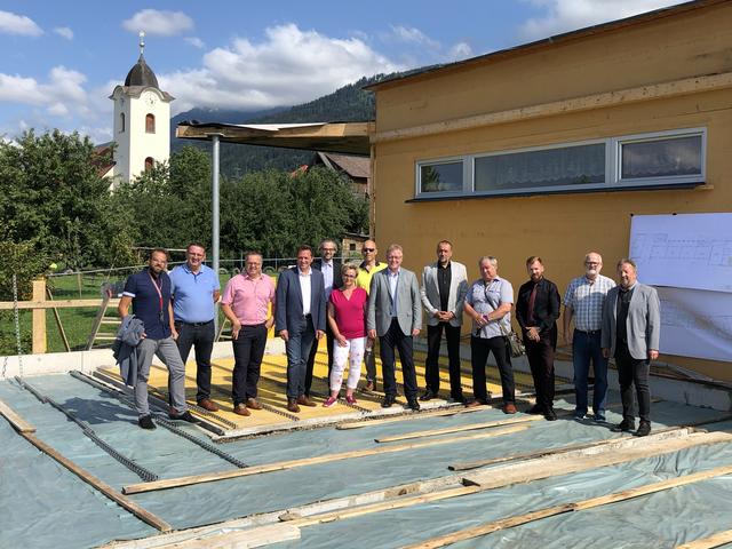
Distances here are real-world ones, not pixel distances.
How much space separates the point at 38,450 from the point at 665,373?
665cm

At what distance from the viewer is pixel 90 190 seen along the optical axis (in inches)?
974

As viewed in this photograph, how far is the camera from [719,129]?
820 centimetres

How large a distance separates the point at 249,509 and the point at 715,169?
20.6 ft

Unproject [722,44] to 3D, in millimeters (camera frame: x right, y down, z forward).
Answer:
(3912, -2531, 8188)

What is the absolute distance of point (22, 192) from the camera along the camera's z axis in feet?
76.8

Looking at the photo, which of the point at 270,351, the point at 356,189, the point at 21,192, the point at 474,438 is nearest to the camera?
the point at 474,438

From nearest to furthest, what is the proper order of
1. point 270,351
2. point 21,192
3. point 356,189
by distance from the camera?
point 270,351 → point 21,192 → point 356,189

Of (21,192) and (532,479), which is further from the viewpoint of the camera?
(21,192)

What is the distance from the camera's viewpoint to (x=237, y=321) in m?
7.55

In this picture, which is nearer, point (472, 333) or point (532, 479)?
point (532, 479)

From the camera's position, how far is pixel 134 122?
247 ft

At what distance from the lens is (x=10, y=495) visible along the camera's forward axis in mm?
5211

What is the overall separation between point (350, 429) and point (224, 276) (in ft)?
98.0

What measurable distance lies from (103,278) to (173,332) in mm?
25318

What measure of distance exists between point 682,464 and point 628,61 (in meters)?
5.14

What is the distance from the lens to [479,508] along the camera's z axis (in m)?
5.02

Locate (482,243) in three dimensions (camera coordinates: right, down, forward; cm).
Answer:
(170, -46, 1090)

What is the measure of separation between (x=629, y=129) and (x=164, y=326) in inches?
232

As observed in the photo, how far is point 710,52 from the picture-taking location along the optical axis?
8289 mm

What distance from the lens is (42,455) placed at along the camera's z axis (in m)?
6.19

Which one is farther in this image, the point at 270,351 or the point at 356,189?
the point at 356,189

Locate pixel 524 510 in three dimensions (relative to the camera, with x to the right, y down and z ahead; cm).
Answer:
(106, 158, 498)
